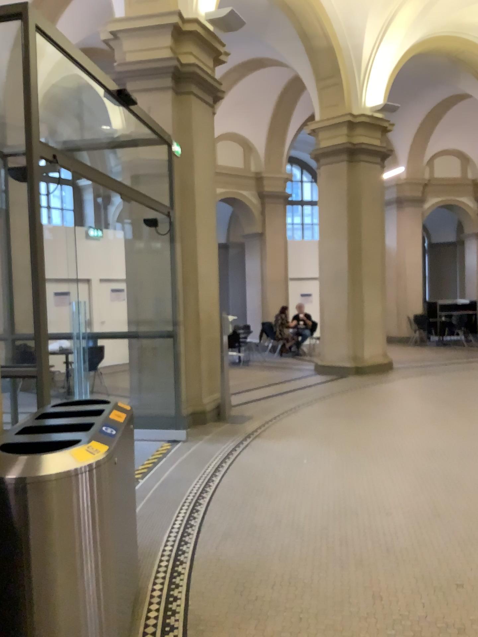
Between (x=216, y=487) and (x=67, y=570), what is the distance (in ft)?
8.25

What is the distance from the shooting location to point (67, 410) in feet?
8.59

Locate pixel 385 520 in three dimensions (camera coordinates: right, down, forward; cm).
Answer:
(98, 136, 360)

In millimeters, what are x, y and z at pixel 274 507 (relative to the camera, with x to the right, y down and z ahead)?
(243, 1372, 3863)

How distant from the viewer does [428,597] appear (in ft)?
8.93

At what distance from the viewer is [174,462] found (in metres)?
4.92

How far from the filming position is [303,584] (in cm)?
284

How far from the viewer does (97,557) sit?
6.46 feet

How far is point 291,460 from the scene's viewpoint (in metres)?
4.89

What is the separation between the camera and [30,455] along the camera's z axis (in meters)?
1.92

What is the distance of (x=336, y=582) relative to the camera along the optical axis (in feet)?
9.38

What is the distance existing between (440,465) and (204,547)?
7.74 feet

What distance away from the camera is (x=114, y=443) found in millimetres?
2441

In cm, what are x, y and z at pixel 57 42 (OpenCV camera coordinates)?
(-118, -177, 347)

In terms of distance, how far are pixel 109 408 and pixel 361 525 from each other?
1908mm

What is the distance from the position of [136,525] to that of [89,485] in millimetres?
1871
